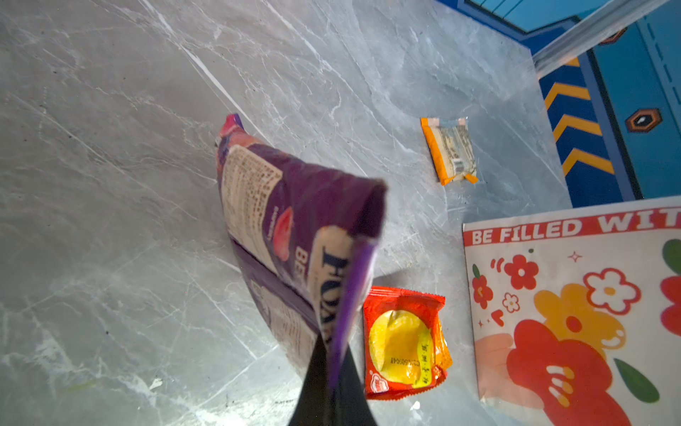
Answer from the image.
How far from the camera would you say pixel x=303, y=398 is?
Around 0.063 meters
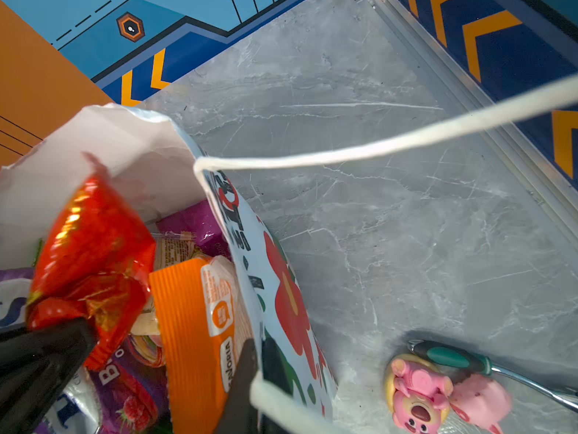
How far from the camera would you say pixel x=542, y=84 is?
Around 0.324 meters
